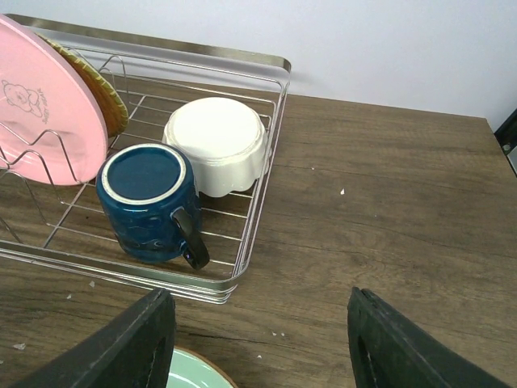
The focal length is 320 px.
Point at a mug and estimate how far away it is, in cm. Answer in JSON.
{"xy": [148, 196], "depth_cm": 25.8}
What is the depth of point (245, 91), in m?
0.527
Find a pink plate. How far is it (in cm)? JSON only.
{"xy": [45, 96], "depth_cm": 31.3}
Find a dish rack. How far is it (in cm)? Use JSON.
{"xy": [56, 226], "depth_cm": 35.7}
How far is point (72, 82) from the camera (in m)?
0.276
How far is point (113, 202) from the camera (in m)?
0.255
